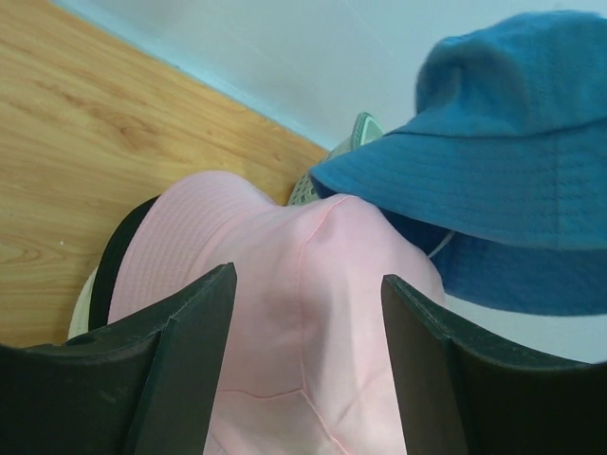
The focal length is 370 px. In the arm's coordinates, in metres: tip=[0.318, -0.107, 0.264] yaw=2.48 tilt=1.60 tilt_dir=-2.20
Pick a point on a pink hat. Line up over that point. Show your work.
Pink hat: at (306, 388)
Going straight down, the gripper lands at: (65, 406)
Error right in the picture ≈ 0.039 m
Error up in the picture ≈ -0.026 m, ignoring height (the point only appears above the landing spot because of the viewpoint)
Picture right, in the arm's axes = (cos(yaw), sin(yaw)) = (cos(2.48), sin(2.48)) = (-0.789, 0.614)
Picture up, in the arm's axes = (-sin(yaw), cos(yaw)) = (-0.614, -0.789)
Move = error right · picture right + error up · picture up = 0.039 · (-0.789, 0.614) + (-0.026) · (-0.614, -0.789) = (-0.015, 0.044) m
New position = tip + move = (0.318, -0.107) + (-0.015, 0.044) = (0.303, -0.063) m
Length of the move = √((-0.015)² + 0.044²) = 0.046 m
Lined up before moving (within 0.02 m)? 0.046 ≥ 0.02, so no
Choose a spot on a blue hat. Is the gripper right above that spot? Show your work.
Blue hat: at (491, 179)
Going straight down, the gripper lands at: (65, 406)
Error right in the picture ≈ 0.054 m
Error up in the picture ≈ 0.052 m
Picture right, in the arm's axes = (cos(yaw), sin(yaw)) = (cos(2.48), sin(2.48)) = (-0.789, 0.614)
Picture up, in the arm's axes = (-sin(yaw), cos(yaw)) = (-0.614, -0.789)
Move = error right · picture right + error up · picture up = 0.054 · (-0.789, 0.614) + 0.052 · (-0.614, -0.789) = (-0.075, -0.008) m
New position = tip + move = (0.318, -0.107) + (-0.075, -0.008) = (0.243, -0.115) m
Length of the move = √((-0.075)² + (-0.008)²) = 0.075 m
Lined up (within 0.02 m)? 0.075 ≥ 0.02, so no
